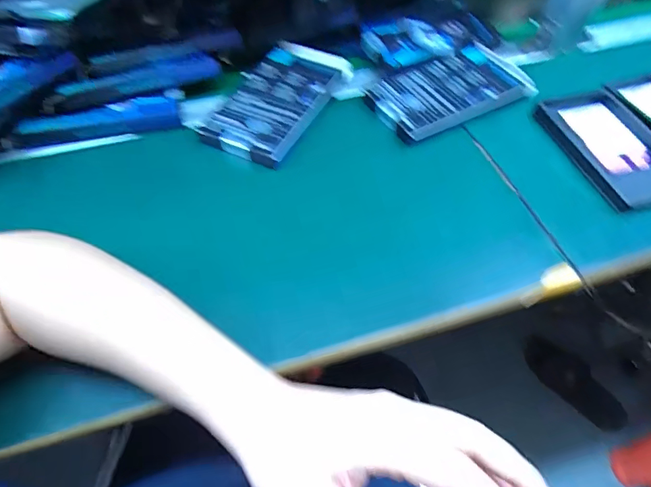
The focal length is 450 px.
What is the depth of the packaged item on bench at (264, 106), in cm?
52.4
